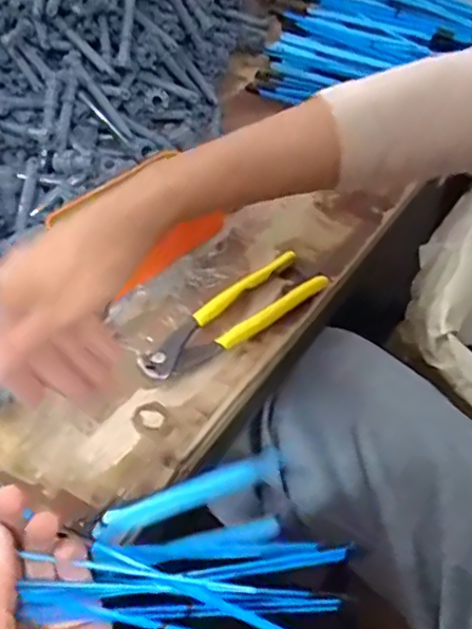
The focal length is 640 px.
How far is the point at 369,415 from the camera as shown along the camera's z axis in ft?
1.684

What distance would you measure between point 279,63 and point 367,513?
1.502 feet

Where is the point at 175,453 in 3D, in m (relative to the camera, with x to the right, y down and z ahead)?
(-0.041, 0.095, 0.437)

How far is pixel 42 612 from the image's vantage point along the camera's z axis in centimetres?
31.6

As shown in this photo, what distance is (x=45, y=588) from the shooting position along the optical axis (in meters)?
0.322

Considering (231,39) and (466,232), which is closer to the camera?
(466,232)

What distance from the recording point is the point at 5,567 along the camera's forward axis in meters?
0.293

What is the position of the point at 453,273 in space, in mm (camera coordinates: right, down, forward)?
(197, -37, 579)

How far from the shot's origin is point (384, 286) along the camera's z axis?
1162 mm

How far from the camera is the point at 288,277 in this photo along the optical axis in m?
0.538

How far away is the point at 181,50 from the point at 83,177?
18.9 cm

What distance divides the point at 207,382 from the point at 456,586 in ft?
0.815

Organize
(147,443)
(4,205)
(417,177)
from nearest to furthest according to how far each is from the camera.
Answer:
(417,177) → (147,443) → (4,205)

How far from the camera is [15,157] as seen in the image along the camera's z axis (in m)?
0.583

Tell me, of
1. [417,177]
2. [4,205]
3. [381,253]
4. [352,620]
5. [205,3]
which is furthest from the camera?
[381,253]

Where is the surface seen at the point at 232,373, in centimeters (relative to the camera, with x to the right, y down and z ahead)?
(-0.2, 4.4, 48.0)

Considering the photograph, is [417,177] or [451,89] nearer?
[451,89]

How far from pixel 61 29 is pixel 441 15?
39.7cm

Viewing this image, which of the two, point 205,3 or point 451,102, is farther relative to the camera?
point 205,3

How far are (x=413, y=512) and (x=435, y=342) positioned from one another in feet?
0.497

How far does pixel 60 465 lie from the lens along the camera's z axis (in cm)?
43.5

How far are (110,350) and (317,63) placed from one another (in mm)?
409

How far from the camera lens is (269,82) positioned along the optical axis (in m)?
0.691
